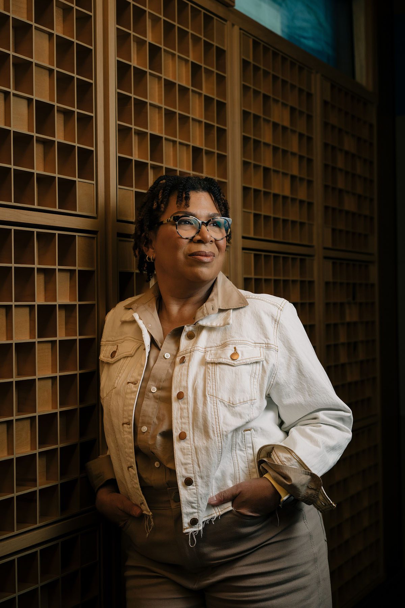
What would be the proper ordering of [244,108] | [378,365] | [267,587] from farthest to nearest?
1. [378,365]
2. [244,108]
3. [267,587]

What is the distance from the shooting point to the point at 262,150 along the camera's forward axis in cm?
266

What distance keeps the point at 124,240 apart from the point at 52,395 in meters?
0.58

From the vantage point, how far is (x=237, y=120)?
2.49 metres

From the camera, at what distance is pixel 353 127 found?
3.35 meters

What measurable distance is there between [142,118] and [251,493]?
1.33m

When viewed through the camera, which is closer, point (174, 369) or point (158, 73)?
point (174, 369)

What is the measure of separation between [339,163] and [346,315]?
829 mm

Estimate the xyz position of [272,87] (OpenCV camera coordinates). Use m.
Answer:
(0.33, -1.01, 2.74)

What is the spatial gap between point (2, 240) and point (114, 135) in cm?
55

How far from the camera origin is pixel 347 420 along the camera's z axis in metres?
1.73

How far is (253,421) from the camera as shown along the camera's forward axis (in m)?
1.67

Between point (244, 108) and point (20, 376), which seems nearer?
point (20, 376)

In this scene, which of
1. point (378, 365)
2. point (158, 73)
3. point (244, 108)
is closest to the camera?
point (158, 73)

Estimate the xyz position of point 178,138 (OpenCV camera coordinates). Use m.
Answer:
(-0.09, -0.62, 2.21)

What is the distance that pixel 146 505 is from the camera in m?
1.64

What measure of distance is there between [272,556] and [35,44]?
1640mm

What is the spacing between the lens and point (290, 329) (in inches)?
65.8

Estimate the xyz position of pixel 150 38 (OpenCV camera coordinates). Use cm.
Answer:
(-19, -96, 214)

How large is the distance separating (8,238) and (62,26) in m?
0.73

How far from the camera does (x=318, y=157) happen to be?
9.92 ft

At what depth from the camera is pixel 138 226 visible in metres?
1.88

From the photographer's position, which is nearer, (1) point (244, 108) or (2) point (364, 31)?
(1) point (244, 108)
